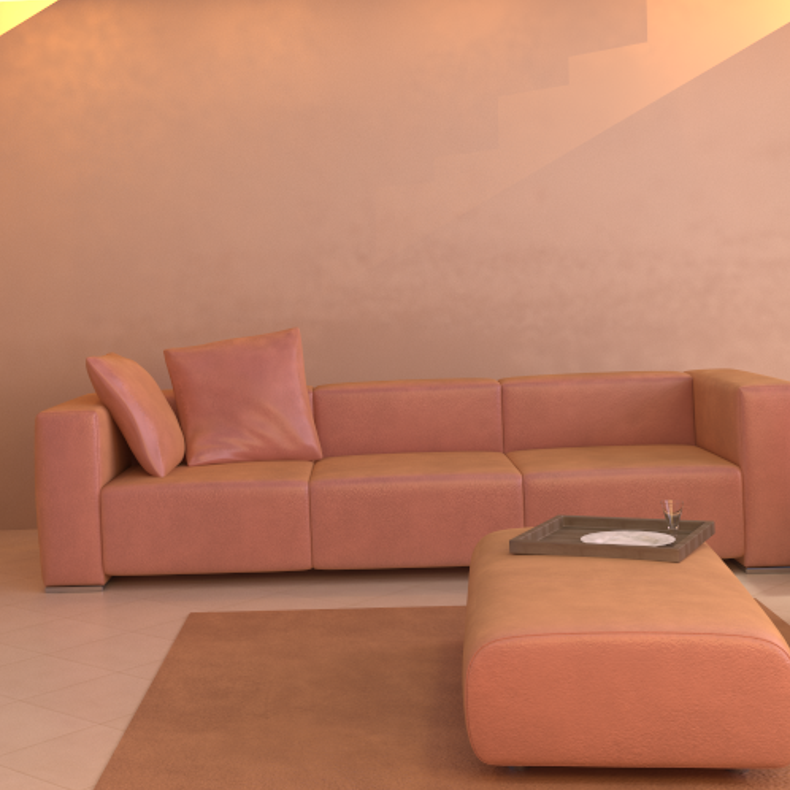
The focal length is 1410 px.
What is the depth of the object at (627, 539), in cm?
367.4
